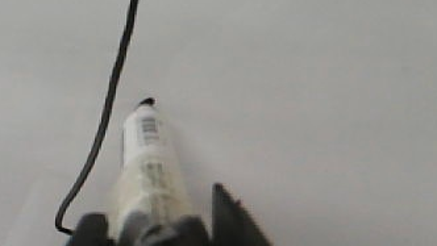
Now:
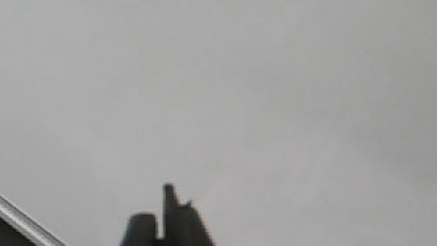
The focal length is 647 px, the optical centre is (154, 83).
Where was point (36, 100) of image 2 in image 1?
out of view
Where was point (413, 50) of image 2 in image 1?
out of view
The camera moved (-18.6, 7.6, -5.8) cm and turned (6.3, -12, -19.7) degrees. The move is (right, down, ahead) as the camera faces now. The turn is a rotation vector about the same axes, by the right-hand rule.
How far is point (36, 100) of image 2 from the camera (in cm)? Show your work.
Match in image 1: out of view, so can't triangulate
Depth ≈ 50.8 cm
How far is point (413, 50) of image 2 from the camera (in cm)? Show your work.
Match in image 1: out of view, so can't triangulate
Depth ≈ 34.0 cm
